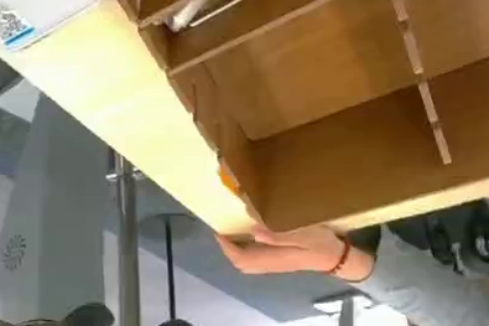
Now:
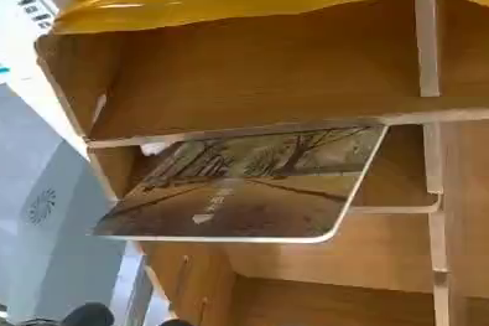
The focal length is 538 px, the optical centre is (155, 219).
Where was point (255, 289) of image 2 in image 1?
[270, 149]
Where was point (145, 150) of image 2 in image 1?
[176, 24]
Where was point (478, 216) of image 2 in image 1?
[412, 7]
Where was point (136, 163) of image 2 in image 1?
[170, 41]
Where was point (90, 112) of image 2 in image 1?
[134, 2]
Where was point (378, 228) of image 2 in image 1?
[347, 49]
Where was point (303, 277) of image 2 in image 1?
[303, 120]
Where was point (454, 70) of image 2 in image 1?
out of view
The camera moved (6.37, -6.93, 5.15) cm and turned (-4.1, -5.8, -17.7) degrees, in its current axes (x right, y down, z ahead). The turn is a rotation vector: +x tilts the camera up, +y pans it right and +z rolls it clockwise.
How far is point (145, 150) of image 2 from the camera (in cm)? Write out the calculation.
In image 1: (176, 24)
Lens distortion: small
With the camera's turn undone = (176, 24) rotated by (4.1, 5.8, 17.7) degrees = (299, 2)
Disparity in x = 299 − 145 = 154 px
Pixels from centre = 299 − 155 = 144 px
Depth = (focal length × move right − pixels from centre × move ahead) ÷ disparity = (538 × 6.37 − 144 × 5.15) ÷ 154 = (3427.06 − 741.6) ÷ 154 = 2685.46 ÷ 154 = 17.4 cm
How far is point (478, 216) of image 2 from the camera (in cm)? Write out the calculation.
In image 1: (412, 7)
Lens distortion: small
With the camera's turn undone = (412, 7) rotated by (4.1, 5.8, 17.7) degrees = (555, 53)
Disparity in y = 53 − 216 = -163 px
Pixels from centre = 53 − 219 = -166 px
Depth = (focal length × move down − pixels from centre × move ahead) ÷ disparity = (538 × (-6.93) − (-166) × 5.15) ÷ (-163) = (-3728.34 − (-854.9)) ÷ (-163) = -2873.44 ÷ (-163) = 17.6 cm
